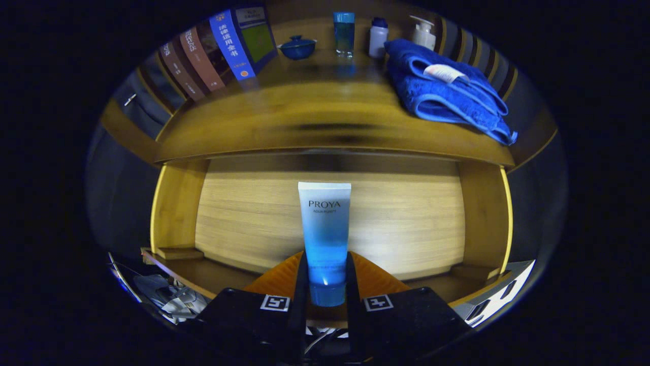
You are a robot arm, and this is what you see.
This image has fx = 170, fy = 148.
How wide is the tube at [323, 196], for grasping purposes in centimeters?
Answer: approximately 3.3 centimeters
